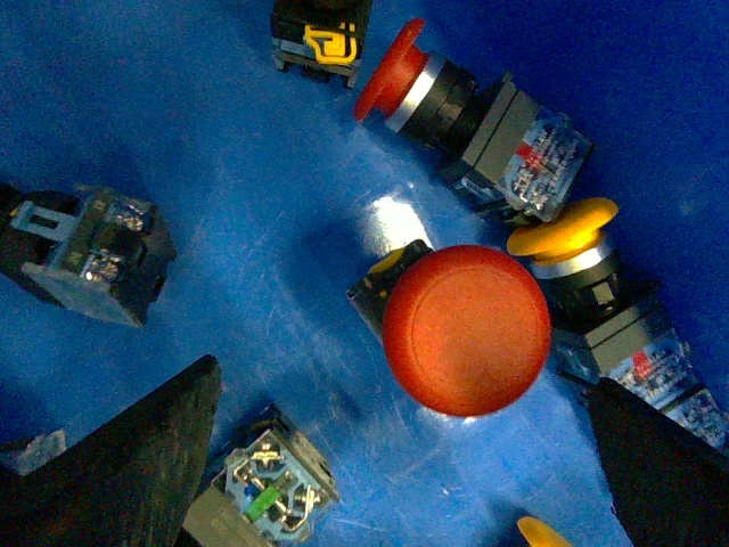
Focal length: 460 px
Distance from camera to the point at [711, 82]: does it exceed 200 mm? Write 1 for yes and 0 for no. 0
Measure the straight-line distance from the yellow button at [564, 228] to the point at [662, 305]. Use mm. roughly 44 mm
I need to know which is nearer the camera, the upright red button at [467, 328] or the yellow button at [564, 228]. the upright red button
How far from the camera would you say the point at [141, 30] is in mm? roughly 153 mm
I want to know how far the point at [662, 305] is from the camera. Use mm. roughly 149 mm
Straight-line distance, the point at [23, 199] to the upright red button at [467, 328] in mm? roughly 120 mm
